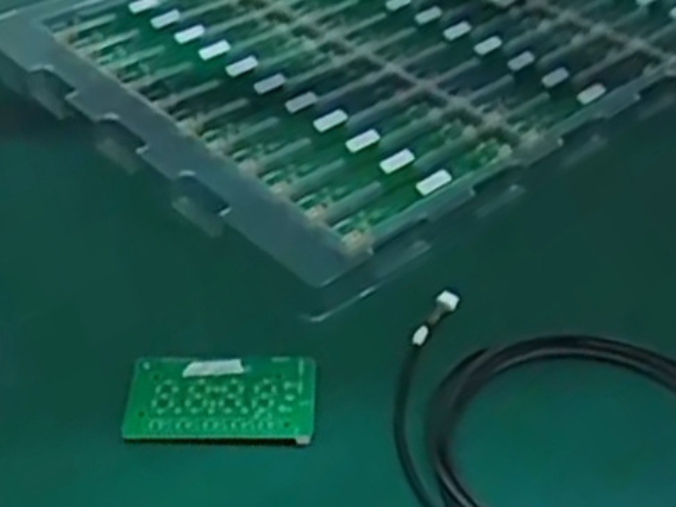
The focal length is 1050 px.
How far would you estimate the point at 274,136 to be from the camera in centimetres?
79.0

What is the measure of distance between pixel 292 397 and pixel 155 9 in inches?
18.65

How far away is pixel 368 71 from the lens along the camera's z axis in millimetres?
863

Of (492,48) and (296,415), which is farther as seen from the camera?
(492,48)

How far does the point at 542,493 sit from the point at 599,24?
511mm

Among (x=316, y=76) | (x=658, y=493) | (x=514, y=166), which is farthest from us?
(x=316, y=76)

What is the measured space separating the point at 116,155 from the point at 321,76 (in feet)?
0.625

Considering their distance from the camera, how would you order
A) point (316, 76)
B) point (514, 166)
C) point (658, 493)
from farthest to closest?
1. point (316, 76)
2. point (514, 166)
3. point (658, 493)

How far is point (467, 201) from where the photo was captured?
706 mm

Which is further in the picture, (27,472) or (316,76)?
(316,76)

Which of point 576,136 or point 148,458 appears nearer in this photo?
point 148,458

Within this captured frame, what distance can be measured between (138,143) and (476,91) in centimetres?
26.7

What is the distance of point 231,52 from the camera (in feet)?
2.915

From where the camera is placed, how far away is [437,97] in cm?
83.0

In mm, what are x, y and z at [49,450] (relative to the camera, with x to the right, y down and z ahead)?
(-156, 106, 569)

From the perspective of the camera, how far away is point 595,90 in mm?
844

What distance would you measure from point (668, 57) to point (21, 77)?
1.735ft

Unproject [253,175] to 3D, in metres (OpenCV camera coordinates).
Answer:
(-0.060, -0.056, 0.743)

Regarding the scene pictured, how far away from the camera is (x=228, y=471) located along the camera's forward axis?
570mm

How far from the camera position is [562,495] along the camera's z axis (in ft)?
1.784

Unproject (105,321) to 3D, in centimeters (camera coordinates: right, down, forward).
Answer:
(-15.9, 4.7, 71.8)

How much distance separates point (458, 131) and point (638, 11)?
0.815ft

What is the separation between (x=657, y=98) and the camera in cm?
81.7
